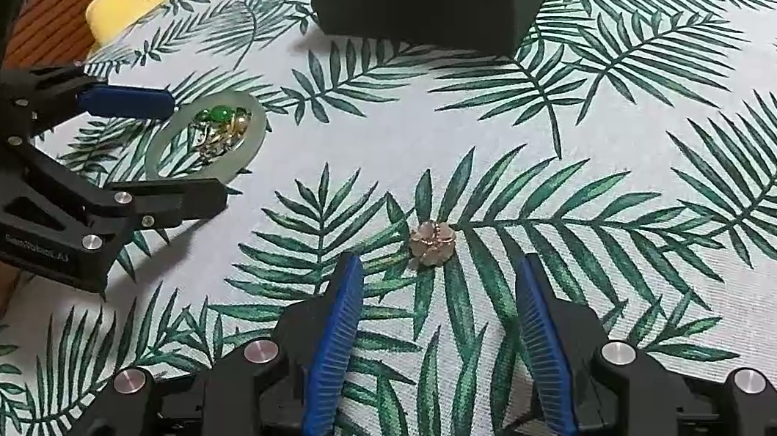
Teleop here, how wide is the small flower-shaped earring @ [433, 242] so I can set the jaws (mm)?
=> 15 millimetres.
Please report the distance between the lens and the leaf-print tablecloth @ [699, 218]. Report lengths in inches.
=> 5.7 inches.
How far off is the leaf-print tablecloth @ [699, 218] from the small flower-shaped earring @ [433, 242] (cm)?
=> 9.8 centimetres.
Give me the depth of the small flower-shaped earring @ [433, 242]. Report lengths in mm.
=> 146 millimetres.
